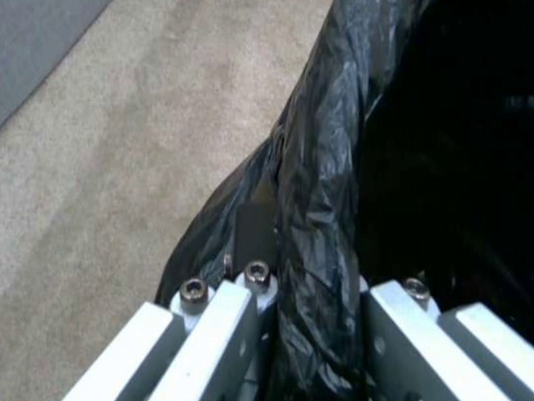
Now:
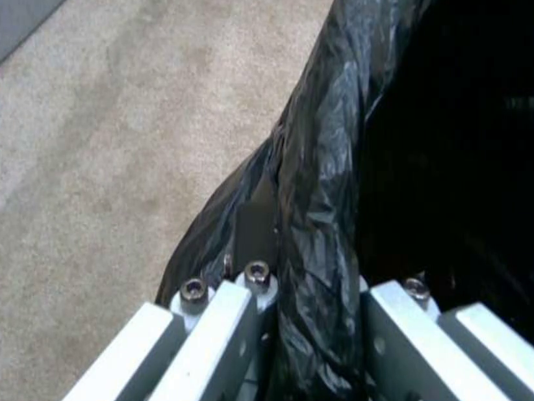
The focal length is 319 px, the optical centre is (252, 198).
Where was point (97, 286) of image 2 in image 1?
[138, 303]
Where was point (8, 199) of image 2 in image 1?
[53, 220]
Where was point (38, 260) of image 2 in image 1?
[83, 279]
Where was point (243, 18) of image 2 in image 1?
[262, 31]
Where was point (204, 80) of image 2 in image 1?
[228, 96]
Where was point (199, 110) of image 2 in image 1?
[225, 126]
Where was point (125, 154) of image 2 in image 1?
[157, 172]
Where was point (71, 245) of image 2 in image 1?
[112, 263]
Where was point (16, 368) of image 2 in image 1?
[69, 381]
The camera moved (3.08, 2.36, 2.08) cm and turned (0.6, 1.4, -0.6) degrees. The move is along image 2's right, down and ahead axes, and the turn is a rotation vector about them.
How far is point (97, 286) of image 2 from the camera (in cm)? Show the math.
In image 1: (138, 303)
Lens distortion: small, but non-square pixels can throw off triangulation
Estimated depth ≈ 39.1 cm
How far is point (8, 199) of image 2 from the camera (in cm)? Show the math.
In image 1: (53, 220)
Lens distortion: small
Corrected for the turn = (53, 220) rotated by (-0.6, -1.4, 0.6) degrees = (42, 222)
Parallax in x = 42 - 8 = 34 px
Pixels from centre = 42 - 252 = -210 px
Depth = (focal length · move right - pixels from centre · move ahead) / parallax = (319 · 3.08 - (-210) · 2.08) / 34 = (982.52 - (-436.8)) / 34 = 1419.32 / 34 = 41.7 cm
